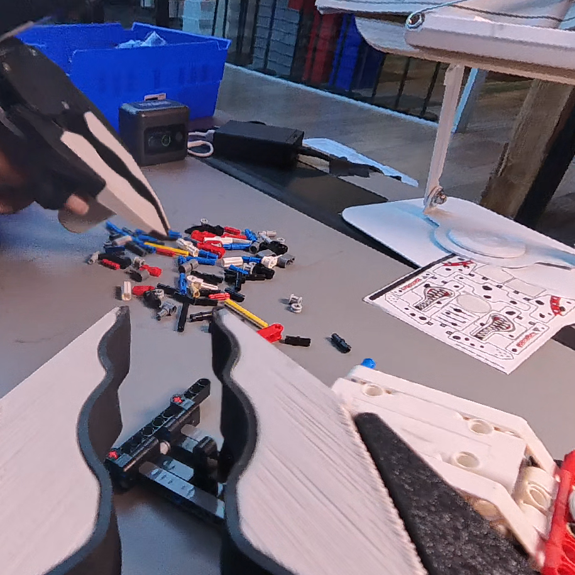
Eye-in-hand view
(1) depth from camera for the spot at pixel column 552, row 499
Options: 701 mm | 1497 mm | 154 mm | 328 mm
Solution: 154 mm
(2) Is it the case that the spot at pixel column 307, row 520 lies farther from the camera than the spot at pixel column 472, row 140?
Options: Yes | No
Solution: No
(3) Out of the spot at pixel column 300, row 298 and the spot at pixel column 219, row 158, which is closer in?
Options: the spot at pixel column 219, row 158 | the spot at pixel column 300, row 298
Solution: the spot at pixel column 300, row 298
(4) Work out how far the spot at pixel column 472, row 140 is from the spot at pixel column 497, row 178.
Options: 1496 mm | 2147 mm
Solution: 1496 mm
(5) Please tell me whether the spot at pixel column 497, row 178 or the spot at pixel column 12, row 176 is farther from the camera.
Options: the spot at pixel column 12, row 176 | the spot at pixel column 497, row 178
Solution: the spot at pixel column 497, row 178
